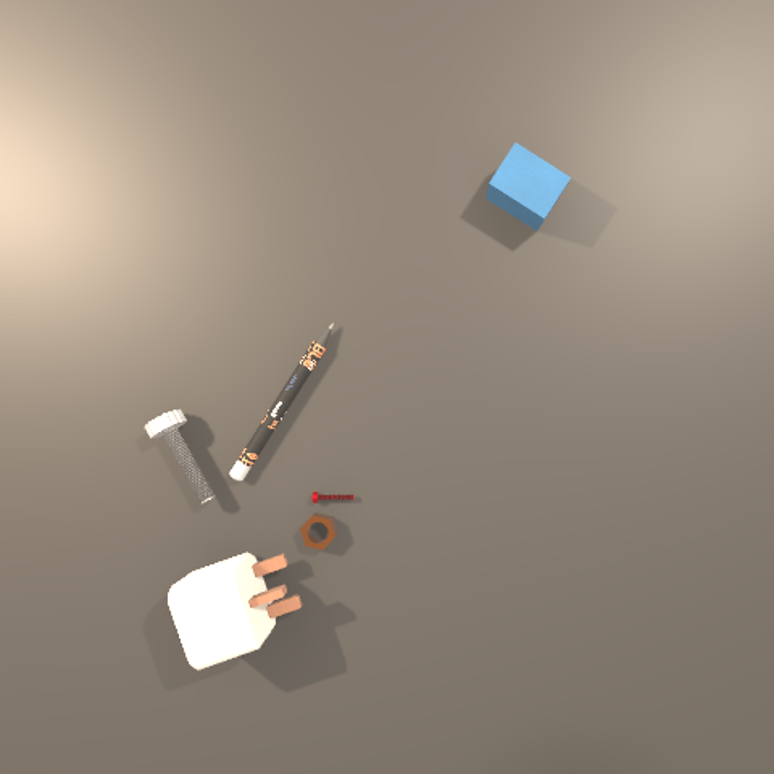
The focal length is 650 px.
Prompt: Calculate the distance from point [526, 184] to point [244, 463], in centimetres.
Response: 20.0

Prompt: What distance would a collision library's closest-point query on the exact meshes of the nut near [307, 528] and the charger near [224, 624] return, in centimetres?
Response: 1.1

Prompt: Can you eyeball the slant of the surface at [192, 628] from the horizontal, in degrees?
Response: 0

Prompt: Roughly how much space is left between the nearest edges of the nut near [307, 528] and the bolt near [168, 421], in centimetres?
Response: 4.7

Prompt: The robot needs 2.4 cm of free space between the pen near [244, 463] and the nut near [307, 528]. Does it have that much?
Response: Yes

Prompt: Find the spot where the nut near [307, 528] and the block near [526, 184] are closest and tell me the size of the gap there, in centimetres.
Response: 18.4

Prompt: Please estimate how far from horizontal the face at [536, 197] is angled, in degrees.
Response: 0

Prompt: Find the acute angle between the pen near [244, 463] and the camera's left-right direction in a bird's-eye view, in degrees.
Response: 58

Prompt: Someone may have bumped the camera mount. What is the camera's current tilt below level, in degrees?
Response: 85

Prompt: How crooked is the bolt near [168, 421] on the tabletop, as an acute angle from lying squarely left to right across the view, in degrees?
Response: 61

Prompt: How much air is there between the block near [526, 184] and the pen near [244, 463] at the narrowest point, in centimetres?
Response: 10.4

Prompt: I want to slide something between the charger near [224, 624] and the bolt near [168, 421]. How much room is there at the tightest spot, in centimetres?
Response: 3.1

